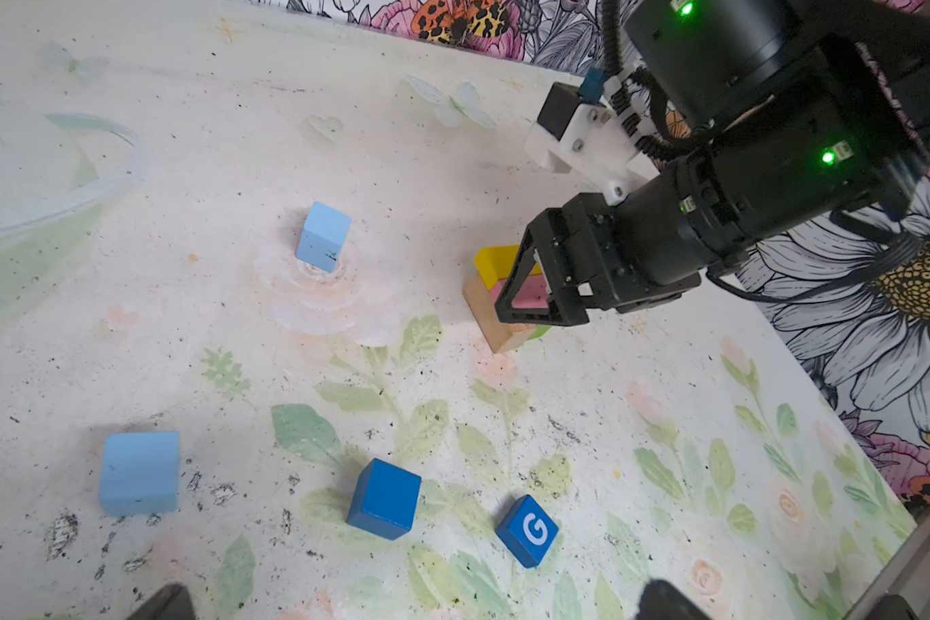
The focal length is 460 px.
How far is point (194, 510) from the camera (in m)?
0.24
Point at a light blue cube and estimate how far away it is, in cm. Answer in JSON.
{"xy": [143, 457], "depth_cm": 21.4}
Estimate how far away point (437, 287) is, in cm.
38.7
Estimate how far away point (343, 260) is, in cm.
36.1
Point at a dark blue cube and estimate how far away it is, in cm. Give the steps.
Position in the image: (383, 511)
Edges: (356, 488), (415, 511)
Apparent size = sqrt((415 - 356)^2 + (511 - 488)^2) = 63 px
True size ≈ 3.5 cm
Distance = focal length * true size / apparent size = 460 * 3.5 / 63 = 25.6 cm
